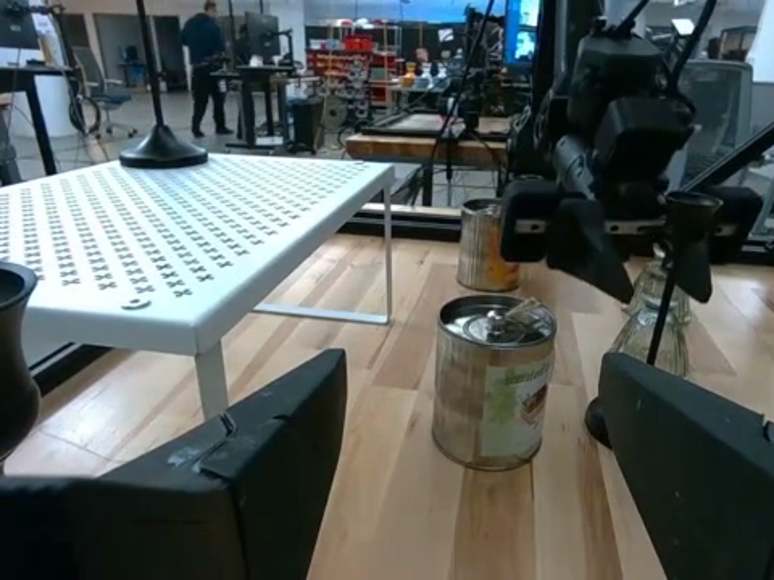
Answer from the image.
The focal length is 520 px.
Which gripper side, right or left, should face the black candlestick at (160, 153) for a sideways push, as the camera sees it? left
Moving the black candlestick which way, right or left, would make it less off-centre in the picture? right
